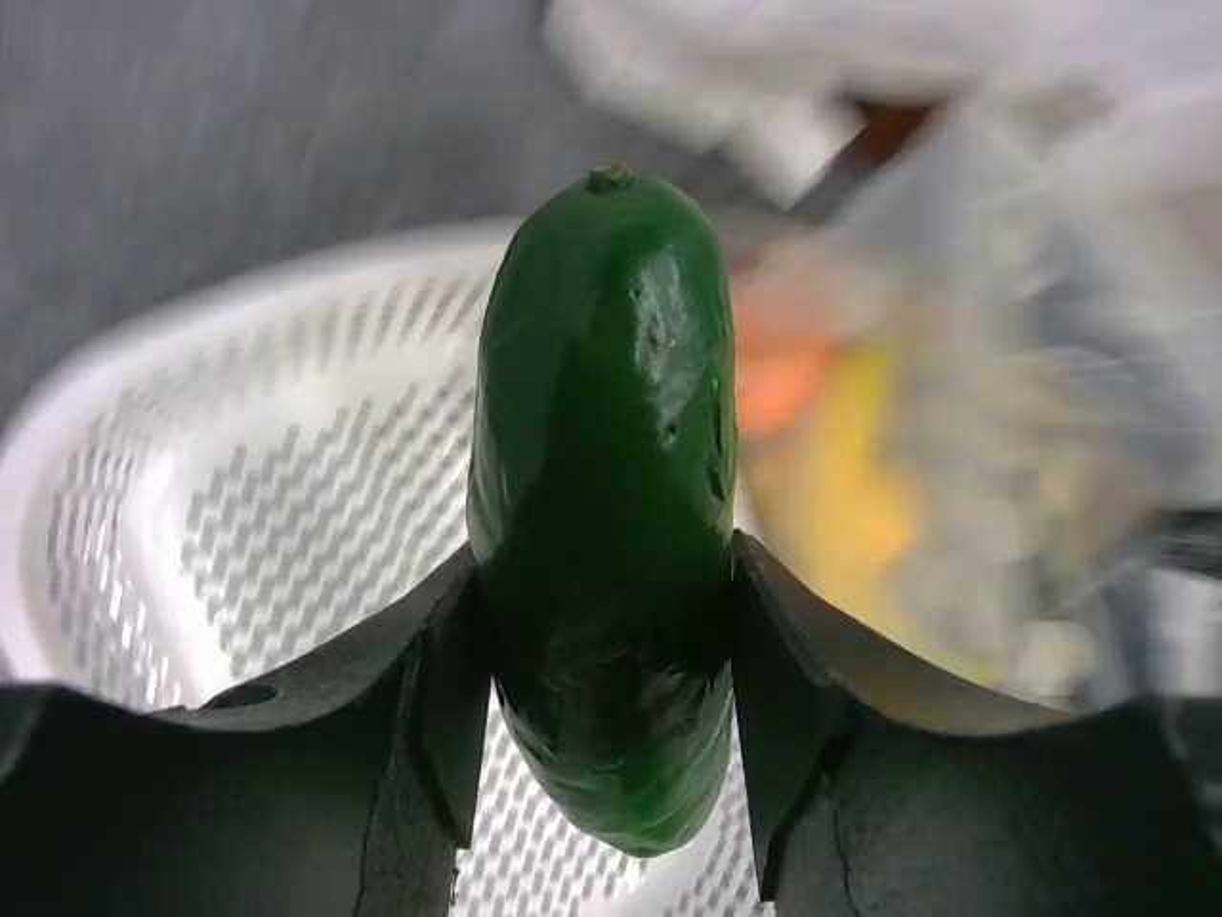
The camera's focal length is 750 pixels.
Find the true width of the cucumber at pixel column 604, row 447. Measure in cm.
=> 4.1
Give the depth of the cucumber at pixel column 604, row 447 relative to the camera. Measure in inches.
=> 4.0
